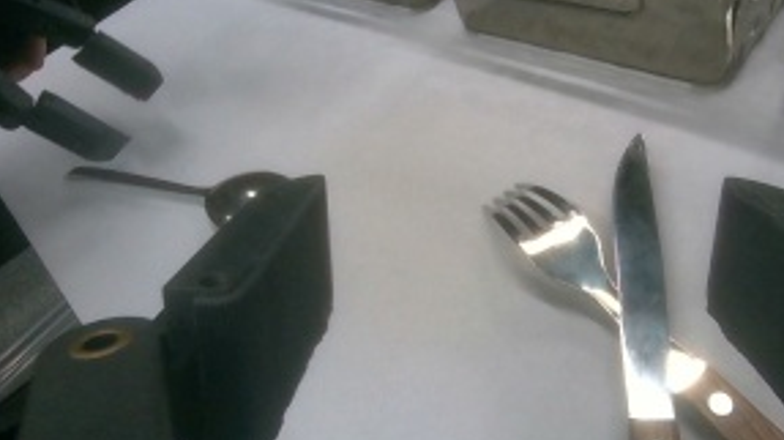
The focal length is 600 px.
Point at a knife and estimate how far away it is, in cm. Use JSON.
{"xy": [654, 430], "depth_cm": 15.8}
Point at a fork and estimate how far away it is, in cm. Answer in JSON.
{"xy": [542, 220], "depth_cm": 21.2}
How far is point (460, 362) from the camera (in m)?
0.20
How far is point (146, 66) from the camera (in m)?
0.33
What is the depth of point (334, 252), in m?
0.25
